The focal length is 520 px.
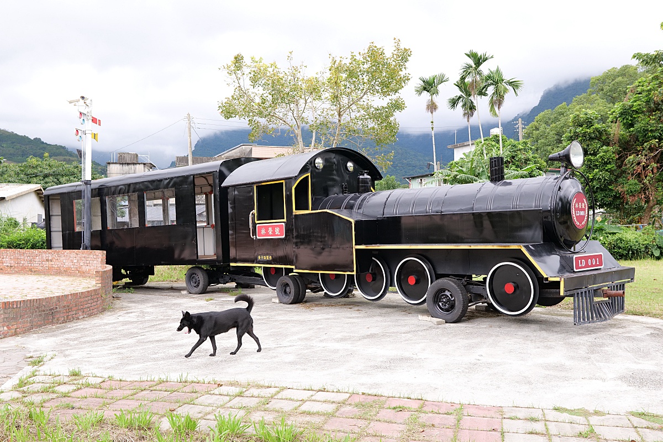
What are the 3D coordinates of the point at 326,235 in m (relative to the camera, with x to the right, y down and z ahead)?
(-0.09, 0.24, 9.02)

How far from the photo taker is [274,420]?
366cm

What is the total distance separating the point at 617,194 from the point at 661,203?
162cm

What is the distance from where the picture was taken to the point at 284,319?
27.2 ft

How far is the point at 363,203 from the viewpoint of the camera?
930 cm

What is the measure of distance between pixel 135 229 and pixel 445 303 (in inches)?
330

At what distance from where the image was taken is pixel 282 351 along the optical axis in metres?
5.99

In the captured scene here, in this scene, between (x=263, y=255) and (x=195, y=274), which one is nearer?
(x=263, y=255)

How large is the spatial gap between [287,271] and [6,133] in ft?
262

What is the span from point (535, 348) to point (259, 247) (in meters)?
5.87

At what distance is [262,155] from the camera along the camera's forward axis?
39750mm

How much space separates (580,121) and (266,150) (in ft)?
77.2

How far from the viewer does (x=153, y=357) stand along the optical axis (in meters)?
5.84

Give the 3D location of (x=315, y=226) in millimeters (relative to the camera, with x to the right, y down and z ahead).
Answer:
(-286, 102, 9195)

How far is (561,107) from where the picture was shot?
44.5 m

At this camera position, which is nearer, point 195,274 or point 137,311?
point 137,311

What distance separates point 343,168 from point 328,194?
69 cm

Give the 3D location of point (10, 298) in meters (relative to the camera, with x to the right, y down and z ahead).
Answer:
(-5.17, 1.24, 8.42)

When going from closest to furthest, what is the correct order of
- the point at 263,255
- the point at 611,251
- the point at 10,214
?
1. the point at 263,255
2. the point at 611,251
3. the point at 10,214

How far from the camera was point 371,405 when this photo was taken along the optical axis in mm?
3949

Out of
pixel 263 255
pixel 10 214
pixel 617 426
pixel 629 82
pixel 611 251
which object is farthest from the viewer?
pixel 629 82

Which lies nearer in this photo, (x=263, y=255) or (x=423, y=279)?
(x=423, y=279)

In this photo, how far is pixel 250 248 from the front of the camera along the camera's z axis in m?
10.6
